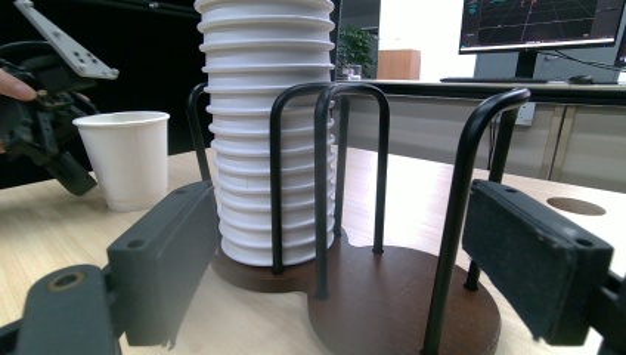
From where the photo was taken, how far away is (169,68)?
121.5cm

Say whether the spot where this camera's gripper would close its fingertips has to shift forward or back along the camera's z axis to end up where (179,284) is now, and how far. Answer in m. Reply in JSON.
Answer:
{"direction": "back", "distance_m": 0.036}

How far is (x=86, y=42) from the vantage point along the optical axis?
3.345 ft

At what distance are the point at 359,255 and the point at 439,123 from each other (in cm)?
138.9

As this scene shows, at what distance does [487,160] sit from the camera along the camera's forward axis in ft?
4.51

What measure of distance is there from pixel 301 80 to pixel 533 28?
173.6 cm

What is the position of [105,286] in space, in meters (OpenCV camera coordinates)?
(-0.041, 0.022, 0.063)

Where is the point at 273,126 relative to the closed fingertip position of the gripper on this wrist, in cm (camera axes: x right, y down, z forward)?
(-3.0, -3.4, 6.5)

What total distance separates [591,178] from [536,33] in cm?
70.8

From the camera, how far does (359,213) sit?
0.33 metres

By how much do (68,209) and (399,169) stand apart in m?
0.41

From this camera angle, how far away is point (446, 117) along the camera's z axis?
1.45 m

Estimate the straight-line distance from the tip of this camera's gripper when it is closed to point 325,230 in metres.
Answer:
0.07

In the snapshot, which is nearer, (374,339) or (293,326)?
(374,339)

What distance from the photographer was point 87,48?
1.02 meters

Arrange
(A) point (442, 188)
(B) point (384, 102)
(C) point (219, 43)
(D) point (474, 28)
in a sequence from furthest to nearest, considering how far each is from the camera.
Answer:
(D) point (474, 28) > (A) point (442, 188) > (B) point (384, 102) > (C) point (219, 43)

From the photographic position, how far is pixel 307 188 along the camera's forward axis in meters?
0.20

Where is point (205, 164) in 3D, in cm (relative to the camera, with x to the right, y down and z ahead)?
(-7.8, -0.9, 23.4)

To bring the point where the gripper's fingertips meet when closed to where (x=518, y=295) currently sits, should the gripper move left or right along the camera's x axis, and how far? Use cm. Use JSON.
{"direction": "right", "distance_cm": 4.0}

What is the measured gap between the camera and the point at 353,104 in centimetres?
171.5

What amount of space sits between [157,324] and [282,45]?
5.87 inches

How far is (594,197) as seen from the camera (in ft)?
1.21

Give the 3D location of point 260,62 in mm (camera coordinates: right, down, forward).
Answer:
(-29, -63, 178)

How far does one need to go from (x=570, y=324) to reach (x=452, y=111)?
150.7cm

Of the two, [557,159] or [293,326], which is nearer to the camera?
[293,326]

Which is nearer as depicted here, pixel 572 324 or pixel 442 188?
pixel 572 324

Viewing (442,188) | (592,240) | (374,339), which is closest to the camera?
(592,240)
